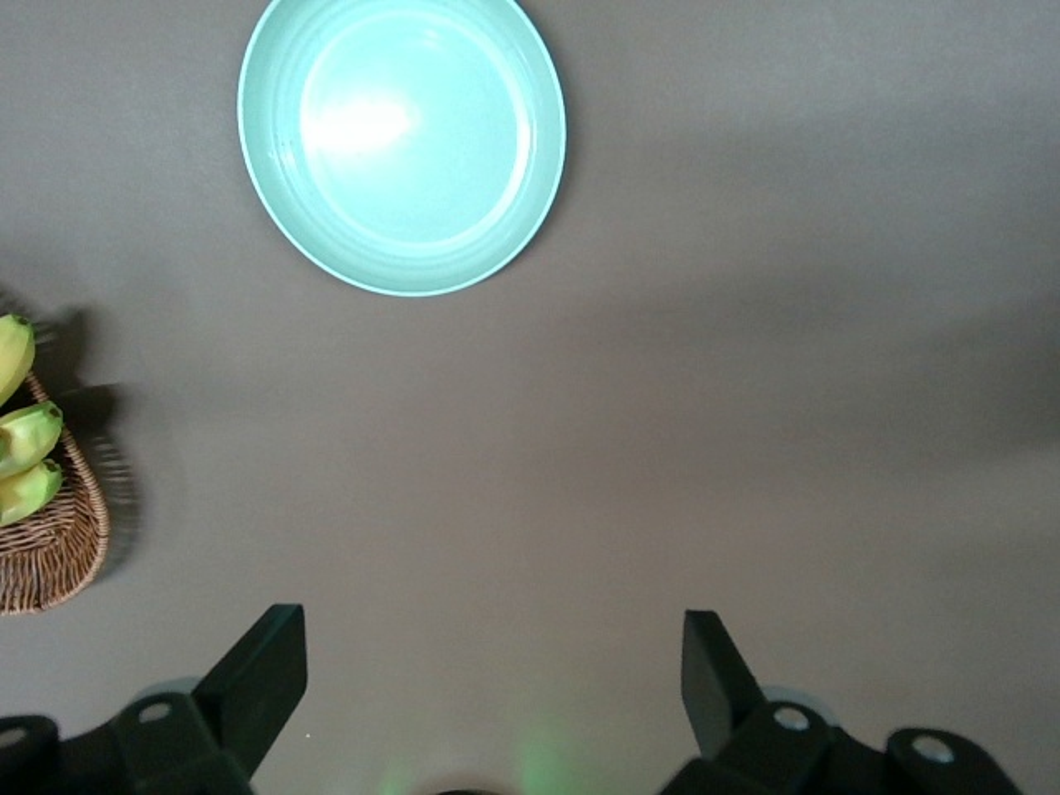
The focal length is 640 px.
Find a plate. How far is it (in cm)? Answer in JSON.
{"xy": [403, 123], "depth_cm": 40.4}
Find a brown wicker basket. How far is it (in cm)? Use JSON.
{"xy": [53, 550], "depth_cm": 51.7}
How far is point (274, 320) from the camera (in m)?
0.457
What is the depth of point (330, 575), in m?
0.545
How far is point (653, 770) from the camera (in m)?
0.647
